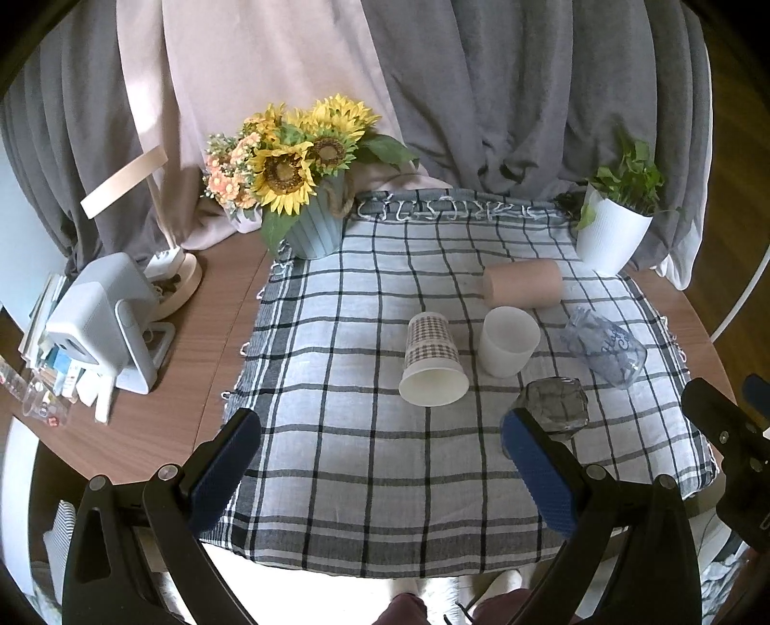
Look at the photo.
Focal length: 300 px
depth relative to the camera, the checked cloth at (366, 462) vs the sunflower pot at (308, 231): farther or closer? Return JSON.

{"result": "closer"}

Say right or left: which way should the pink cup at (523, 284) move to be centred horizontally in this photo? Return JSON.

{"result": "left"}

So if the sunflower pot at (308, 231) were to go to where the white cup at (508, 341) is, what's that move in the camera's left/right, up/down and forward/back? Report lengths in mm. Use signs: + is right and down and forward. Return JSON.

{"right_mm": 254, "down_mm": 169, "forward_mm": -155}

Against the white plant pot at (609, 238), is the checked paper cup at (432, 358) positioned right or left in this shot? Return JSON.

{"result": "left"}

Is the checked paper cup at (432, 358) at a larger or smaller distance from the camera than the sunflower pot at (308, 231)? Say farther or closer. Return JSON.

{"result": "closer"}

In the robot's view, is the checked paper cup at (432, 358) wider than 100 millimeters? Return JSON.

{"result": false}

To get to the sunflower pot at (308, 231), does the checked cloth at (366, 462) need to travel up or down in the frame? Return JSON.

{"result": "up"}

Which direction in the image, down or up, should the white plant pot at (609, 238) be moved toward the checked paper cup at (432, 358)? Return JSON.

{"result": "down"}

